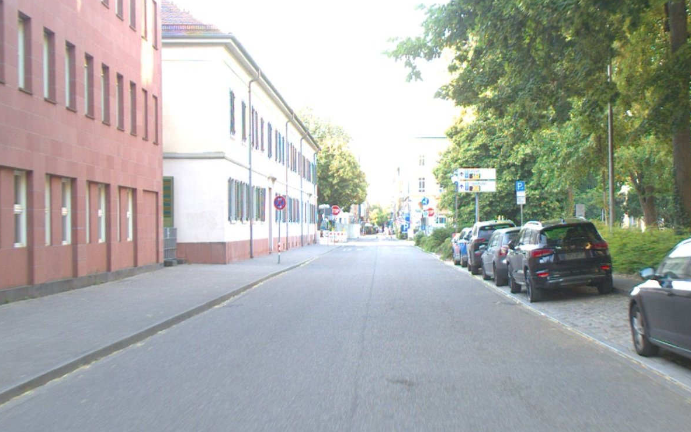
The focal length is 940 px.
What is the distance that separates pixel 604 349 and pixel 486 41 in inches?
349

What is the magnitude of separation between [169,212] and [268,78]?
11.9m

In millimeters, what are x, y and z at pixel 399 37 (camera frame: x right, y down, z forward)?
(1083, -3358, 18624)

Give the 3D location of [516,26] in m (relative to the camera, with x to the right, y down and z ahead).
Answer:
(3.13, -3.32, 17.18)

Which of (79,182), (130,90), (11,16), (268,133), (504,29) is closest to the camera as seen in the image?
(504,29)

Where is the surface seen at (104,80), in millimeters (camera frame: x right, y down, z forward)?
(-6482, -3469, 26204)

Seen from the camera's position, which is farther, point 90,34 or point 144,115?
point 144,115

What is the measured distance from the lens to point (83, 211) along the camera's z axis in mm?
23559

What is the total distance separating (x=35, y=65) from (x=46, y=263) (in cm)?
401

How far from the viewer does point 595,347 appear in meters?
12.1

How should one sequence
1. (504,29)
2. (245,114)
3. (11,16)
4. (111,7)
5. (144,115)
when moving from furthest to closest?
(245,114) → (144,115) → (111,7) → (11,16) → (504,29)

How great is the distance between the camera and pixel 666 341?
10215 millimetres

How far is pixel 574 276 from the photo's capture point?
19.2 metres

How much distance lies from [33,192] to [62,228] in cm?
221

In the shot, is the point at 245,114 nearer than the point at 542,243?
No

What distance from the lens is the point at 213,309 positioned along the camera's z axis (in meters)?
19.1

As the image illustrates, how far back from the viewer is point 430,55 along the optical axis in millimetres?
18160

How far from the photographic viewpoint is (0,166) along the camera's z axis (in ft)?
61.0

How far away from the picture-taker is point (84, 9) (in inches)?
939

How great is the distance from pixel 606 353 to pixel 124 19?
66.3 feet

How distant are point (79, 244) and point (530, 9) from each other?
14.2m

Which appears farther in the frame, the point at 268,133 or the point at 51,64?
the point at 268,133

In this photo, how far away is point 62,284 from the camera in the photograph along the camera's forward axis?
2183 centimetres
